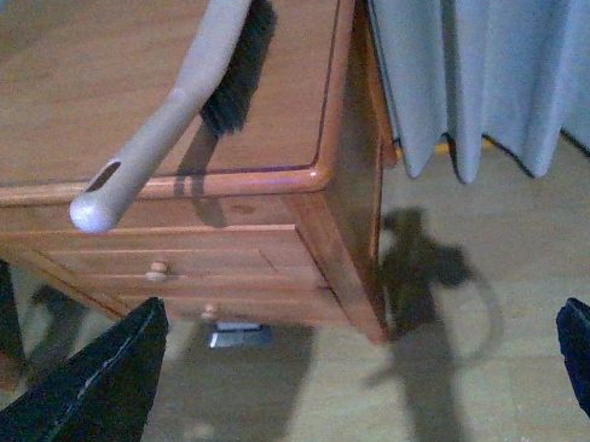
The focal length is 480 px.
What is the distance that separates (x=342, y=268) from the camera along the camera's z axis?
1.657ft

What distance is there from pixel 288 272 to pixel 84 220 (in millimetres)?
301

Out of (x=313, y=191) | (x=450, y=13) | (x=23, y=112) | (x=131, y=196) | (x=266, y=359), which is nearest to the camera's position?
(x=131, y=196)

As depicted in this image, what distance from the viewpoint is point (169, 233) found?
480mm

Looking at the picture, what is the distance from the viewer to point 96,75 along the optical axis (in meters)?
0.47

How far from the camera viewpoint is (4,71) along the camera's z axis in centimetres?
54.1

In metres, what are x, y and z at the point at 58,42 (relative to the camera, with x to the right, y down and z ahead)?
(-0.260, -0.197, 0.535)

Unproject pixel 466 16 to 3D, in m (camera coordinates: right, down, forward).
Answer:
(0.213, -0.256, 0.581)

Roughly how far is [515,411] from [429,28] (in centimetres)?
54.2

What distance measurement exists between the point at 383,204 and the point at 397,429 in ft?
1.28

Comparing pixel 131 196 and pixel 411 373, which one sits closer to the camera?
pixel 131 196

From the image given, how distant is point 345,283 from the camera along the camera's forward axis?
0.54 m

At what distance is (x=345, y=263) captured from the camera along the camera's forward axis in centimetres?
49.3

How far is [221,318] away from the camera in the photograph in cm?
75.3

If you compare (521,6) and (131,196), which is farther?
(521,6)

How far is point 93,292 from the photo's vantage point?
2.272 ft

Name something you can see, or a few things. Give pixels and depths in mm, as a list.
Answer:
- floor (476,313): 743 mm
- brush (194,82): 345 mm

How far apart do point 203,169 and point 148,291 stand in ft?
1.10
